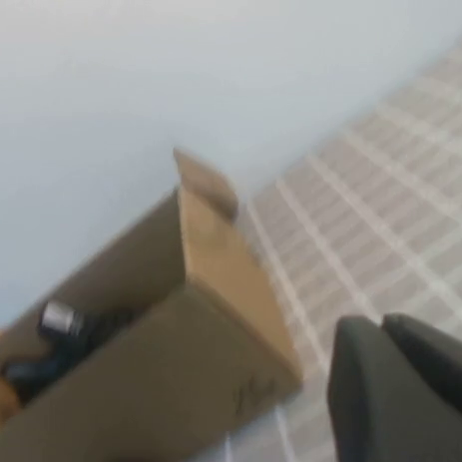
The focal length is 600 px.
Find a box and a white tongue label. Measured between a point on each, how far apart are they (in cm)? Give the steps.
Box: at (208, 359), depth ≈ 42.5 cm
White tongue label: at (57, 316), depth ≈ 58.7 cm
Difference across the image ≈ 13.0 cm
Depth difference = 58.7 − 42.5 = 16.2 cm
Straight-line distance = √(difference across the image² + depth difference²) = √(13.0² + 16.2²) = 20.8 cm
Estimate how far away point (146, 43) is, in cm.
67.7
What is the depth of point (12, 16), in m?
0.659
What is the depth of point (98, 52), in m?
0.680
